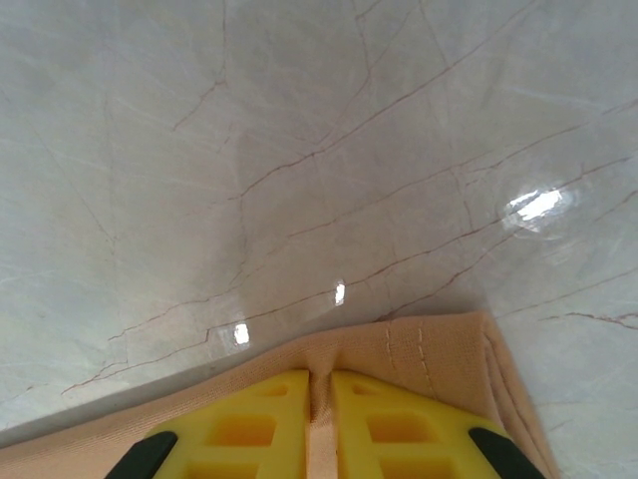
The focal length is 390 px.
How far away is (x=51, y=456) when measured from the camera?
0.110 metres

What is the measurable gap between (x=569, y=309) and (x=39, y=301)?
0.376 feet

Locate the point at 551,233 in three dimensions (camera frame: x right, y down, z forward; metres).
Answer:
(0.042, -0.001, 0.070)

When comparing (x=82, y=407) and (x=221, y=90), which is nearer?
(x=221, y=90)

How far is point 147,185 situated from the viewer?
0.237ft

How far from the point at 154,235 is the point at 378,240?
0.144ft

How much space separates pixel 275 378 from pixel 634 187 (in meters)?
0.075

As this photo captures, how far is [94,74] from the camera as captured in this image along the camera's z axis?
0.208 ft

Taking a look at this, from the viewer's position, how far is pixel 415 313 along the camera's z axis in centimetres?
8.1

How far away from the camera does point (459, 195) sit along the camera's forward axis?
0.222 feet

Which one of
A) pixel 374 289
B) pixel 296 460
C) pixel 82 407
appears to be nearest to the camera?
pixel 296 460

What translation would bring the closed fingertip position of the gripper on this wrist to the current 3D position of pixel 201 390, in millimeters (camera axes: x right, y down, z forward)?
(-29, 1, 2)

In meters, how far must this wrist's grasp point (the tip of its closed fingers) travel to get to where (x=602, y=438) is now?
0.069

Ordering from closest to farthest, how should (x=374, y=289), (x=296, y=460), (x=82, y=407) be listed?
(x=296, y=460) → (x=374, y=289) → (x=82, y=407)

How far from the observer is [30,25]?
2.39 inches

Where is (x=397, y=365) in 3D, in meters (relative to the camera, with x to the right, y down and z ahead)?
(0.017, 0.026, 0.081)

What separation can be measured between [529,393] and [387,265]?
0.048 meters

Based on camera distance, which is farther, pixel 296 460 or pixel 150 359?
pixel 150 359

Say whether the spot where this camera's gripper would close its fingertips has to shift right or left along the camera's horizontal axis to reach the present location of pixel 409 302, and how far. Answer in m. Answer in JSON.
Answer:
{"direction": "right", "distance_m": 0.018}

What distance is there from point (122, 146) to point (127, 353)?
0.053m

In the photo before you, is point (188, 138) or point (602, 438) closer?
point (188, 138)

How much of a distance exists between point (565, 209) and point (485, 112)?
2.3cm

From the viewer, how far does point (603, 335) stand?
0.079 meters

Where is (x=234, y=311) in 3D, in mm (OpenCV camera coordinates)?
(-17, 15, 85)

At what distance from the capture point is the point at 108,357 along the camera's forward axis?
96 mm

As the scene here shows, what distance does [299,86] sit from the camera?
0.062 metres
